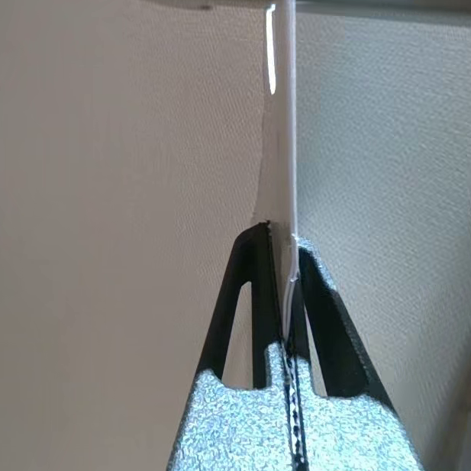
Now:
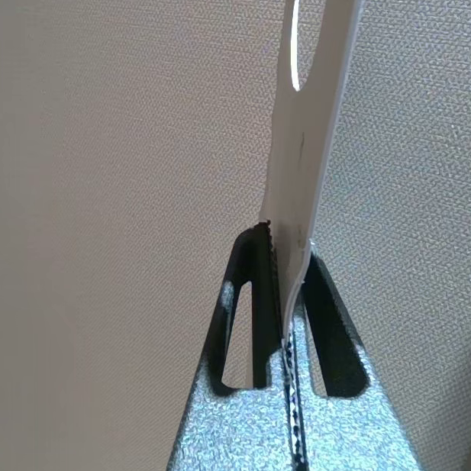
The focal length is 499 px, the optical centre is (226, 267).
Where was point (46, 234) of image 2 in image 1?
[70, 228]
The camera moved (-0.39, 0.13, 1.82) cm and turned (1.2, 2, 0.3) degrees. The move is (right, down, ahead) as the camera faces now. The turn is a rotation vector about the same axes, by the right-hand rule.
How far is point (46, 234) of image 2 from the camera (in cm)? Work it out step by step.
Match in image 1: (70, 228)
Lens distortion: small
Corrected for the turn = (70, 228) rotated by (-1.2, -2, -0.3) degrees = (51, 239)
Parallax in x = 51 - 46 = 5 px, too small to triangulate
Depth by eye ~ 25.8 cm
